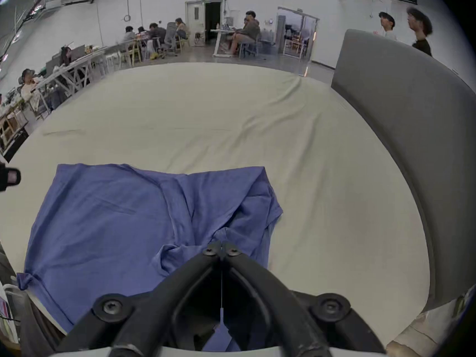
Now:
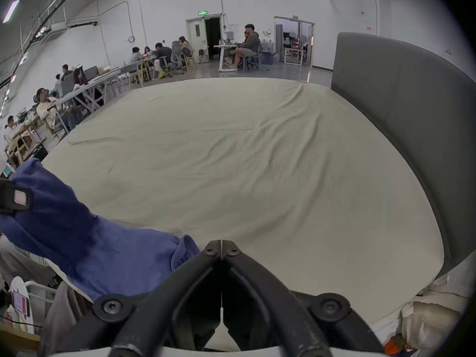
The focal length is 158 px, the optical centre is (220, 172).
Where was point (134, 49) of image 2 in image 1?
[128, 28]
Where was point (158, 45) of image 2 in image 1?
[152, 26]
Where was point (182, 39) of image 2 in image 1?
[179, 20]
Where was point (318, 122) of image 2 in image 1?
[316, 125]
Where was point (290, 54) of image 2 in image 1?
[289, 46]
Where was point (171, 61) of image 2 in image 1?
[164, 42]
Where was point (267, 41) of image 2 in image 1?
[267, 30]
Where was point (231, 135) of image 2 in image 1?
[204, 137]
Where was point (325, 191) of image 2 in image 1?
[315, 228]
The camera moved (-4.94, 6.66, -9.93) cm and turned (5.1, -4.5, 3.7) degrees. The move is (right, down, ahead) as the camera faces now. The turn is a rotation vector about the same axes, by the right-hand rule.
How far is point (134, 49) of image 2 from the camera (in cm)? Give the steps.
Match in image 1: (128, 28)
Lens distortion: too large to triangulate
Depth by eye ≈ 338.8 cm
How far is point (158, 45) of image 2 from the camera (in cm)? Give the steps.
Match in image 1: (152, 26)
Lens distortion: too large to triangulate
Depth by eye ≈ 346.7 cm
